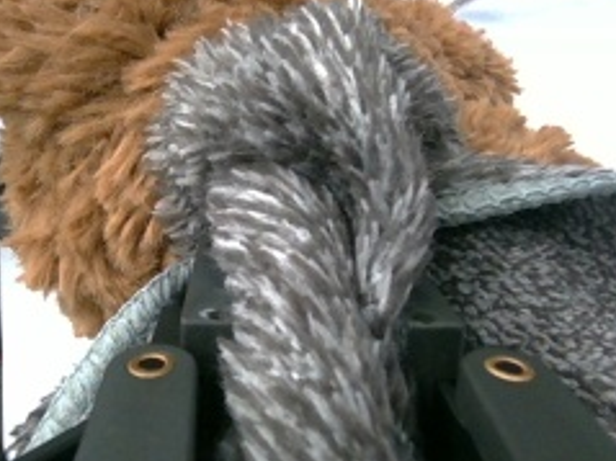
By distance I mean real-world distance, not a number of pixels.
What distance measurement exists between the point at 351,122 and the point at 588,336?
0.195 feet

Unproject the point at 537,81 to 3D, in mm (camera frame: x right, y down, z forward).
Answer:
(108, -71, 281)

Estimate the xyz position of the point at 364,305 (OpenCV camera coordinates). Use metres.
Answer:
(0.008, 0.010, 0.079)

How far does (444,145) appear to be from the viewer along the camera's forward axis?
0.389 ft

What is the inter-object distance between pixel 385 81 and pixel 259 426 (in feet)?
0.181

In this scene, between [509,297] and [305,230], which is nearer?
[305,230]

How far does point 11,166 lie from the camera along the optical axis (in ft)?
0.389

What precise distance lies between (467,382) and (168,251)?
0.069 m

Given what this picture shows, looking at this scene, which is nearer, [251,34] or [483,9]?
[251,34]

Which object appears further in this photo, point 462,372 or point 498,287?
point 498,287

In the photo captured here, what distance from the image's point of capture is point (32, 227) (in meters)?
0.124

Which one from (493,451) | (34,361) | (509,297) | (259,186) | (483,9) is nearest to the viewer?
(493,451)

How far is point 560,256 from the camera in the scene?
0.386ft

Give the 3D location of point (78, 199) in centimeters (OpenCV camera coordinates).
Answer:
(-5.2, -0.7, 12.1)

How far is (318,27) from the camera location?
93 mm

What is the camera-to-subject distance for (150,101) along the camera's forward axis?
11.6 centimetres

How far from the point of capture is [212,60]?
93 millimetres

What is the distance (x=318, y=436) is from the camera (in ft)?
0.216

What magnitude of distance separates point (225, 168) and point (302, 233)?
0.019m

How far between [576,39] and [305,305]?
274mm

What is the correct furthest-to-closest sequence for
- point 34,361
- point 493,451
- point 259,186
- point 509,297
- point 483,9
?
point 483,9 → point 34,361 → point 509,297 → point 259,186 → point 493,451

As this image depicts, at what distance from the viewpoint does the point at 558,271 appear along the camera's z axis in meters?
0.115
